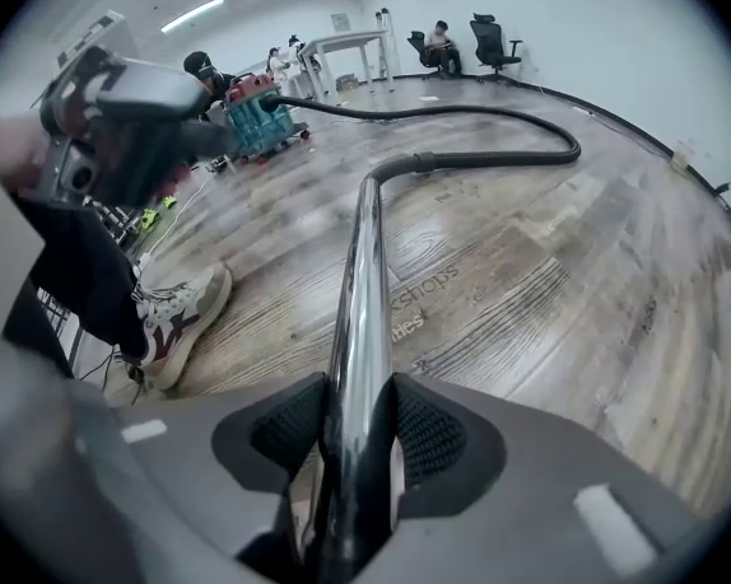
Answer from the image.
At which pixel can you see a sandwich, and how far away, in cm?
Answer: Not in view.
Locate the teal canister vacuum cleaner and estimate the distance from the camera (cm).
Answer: (x=260, y=121), 67 centimeters
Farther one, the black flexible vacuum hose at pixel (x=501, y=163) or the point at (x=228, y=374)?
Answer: black flexible vacuum hose at pixel (x=501, y=163)
